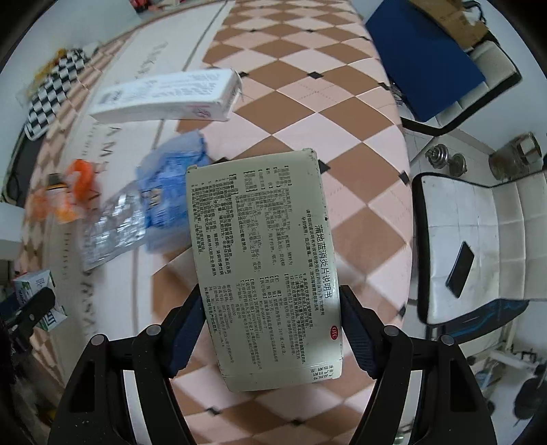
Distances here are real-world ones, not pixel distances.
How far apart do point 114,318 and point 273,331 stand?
173mm

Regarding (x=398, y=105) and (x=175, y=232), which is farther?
(x=398, y=105)

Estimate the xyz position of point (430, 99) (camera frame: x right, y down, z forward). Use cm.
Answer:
(48.0, -39.7, 40.4)

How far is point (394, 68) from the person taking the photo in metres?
0.45

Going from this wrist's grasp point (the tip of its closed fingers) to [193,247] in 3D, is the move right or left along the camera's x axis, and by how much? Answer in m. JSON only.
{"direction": "left", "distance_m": 0.044}

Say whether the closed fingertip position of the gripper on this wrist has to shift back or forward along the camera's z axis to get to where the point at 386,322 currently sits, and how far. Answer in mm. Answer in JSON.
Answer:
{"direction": "forward", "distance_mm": 22}

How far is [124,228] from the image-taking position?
0.545ft

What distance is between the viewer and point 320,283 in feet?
0.36

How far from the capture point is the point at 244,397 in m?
0.14

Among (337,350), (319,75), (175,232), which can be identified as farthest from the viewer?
(319,75)

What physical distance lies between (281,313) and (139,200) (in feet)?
0.52

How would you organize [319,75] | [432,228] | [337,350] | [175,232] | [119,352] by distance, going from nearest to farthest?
[119,352]
[337,350]
[175,232]
[319,75]
[432,228]

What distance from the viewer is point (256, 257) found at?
0.11 metres

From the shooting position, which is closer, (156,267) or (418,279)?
(156,267)

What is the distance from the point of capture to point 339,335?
0.11 metres

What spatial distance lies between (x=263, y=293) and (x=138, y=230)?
13.2 centimetres

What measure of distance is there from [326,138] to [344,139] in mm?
17

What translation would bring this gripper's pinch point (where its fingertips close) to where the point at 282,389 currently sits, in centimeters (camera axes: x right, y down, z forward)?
(0.8, 9.6, 1.1)

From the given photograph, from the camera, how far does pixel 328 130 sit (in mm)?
179

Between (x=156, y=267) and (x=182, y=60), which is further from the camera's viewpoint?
(x=182, y=60)

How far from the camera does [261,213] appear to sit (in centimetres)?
11.2

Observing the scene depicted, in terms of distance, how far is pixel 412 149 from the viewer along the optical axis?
3.036 ft

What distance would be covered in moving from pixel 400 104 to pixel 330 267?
28.29 inches

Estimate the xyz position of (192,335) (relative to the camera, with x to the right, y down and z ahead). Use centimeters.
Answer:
(-3.8, 5.0, 8.8)

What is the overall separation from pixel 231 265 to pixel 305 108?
0.552 ft

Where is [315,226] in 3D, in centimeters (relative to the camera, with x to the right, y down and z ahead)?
(2.3, -0.3, 11.2)

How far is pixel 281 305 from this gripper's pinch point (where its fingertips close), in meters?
0.02
